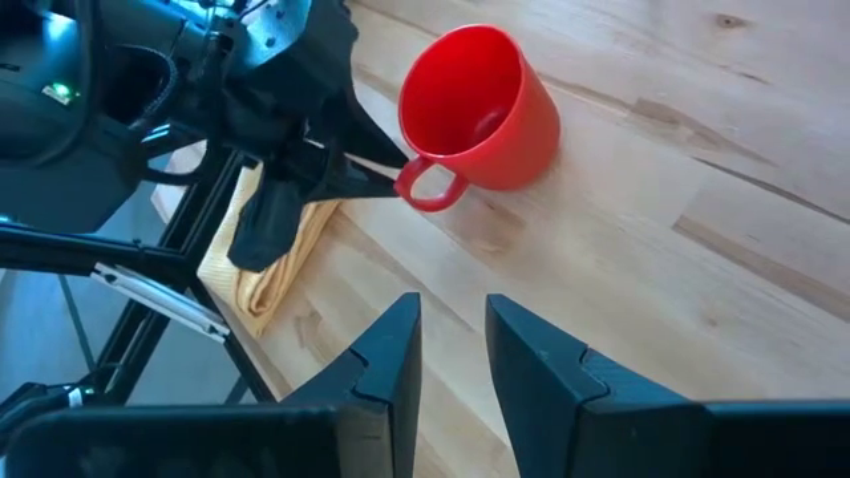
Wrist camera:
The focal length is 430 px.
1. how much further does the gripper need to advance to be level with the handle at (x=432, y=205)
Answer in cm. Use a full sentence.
To be level with the handle at (x=432, y=205), the gripper must still advance 22.4 cm.
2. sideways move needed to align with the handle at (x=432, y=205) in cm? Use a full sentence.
Taken left-right from the claw, the handle at (x=432, y=205) is located 0.5 cm left.
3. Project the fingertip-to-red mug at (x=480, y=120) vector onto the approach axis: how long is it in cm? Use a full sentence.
Only counting the approach direction, the red mug at (x=480, y=120) is forward of the fingertip plane by 24.8 cm.
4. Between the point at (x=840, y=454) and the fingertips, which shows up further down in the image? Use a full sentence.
In the image, the point at (x=840, y=454) appears further down.
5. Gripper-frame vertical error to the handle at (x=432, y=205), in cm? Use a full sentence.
In the gripper's own frame, the vertical correction needed to align with the handle at (x=432, y=205) is 3.6 cm down.
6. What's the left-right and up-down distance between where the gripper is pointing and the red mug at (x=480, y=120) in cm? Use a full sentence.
For a straight-on approach to the red mug at (x=480, y=120), shift the end effector 3.2 cm right and 2.5 cm up.
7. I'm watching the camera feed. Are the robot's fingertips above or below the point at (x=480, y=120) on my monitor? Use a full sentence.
The robot's fingertips appear below the point at (x=480, y=120) in the picture.
